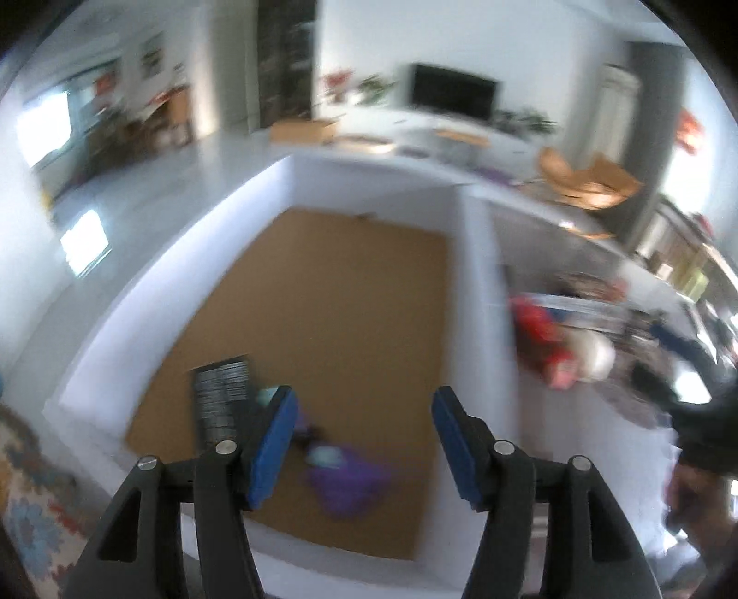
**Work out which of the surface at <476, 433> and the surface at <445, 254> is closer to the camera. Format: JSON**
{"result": "surface at <476, 433>"}

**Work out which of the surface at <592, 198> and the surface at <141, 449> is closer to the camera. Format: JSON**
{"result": "surface at <141, 449>"}

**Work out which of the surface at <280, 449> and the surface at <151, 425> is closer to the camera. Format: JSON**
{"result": "surface at <280, 449>"}

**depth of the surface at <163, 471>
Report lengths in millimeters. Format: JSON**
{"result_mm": 63}

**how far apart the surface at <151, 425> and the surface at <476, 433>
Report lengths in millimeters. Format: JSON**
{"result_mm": 292}

